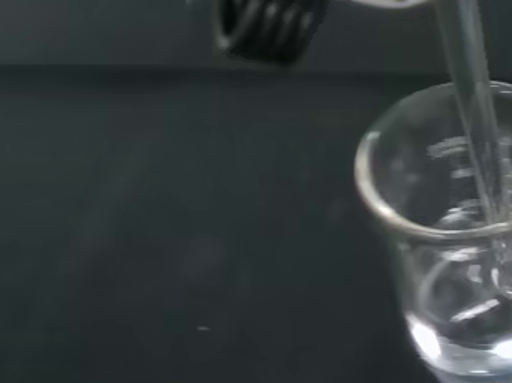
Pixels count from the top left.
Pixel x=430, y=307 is 37 mm above the table.
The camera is 303 mm above the table.
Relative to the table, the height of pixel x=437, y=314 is 33 mm.
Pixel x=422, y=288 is 50 mm above the table.
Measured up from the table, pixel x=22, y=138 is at 0 mm.
